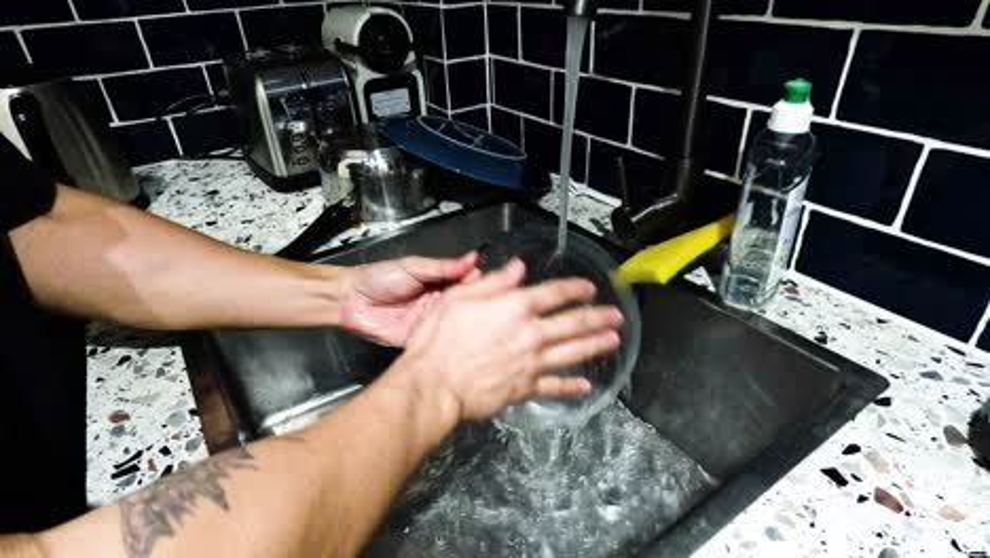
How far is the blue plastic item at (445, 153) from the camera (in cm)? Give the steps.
Endpoints: (378, 122), (525, 172)
True size ≈ 25.0 cm
Apparent size = √((525 - 378)² + (172 - 122)²) = 155 px
Focal length ≈ 530 px
Depth = focal length × true size / apparent size = 530 × 25.0 / 155 = 85.5 cm
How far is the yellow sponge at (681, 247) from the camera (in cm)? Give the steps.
Endpoints: (612, 278), (731, 231)
True size ≈ 16.1 cm
Apparent size = √((731 - 612)² + (278 - 231)²) = 128 px
Depth = focal length × true size / apparent size = 530 × 16.1 / 128 = 66.7 cm
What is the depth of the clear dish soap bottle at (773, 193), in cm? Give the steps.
Endpoints: (799, 77), (745, 309)
True size ≈ 27.9 cm
Apparent size = √((799 - 745)² + (309 - 77)²) = 238 px
Depth = focal length × true size / apparent size = 530 × 27.9 / 238 = 62.1 cm
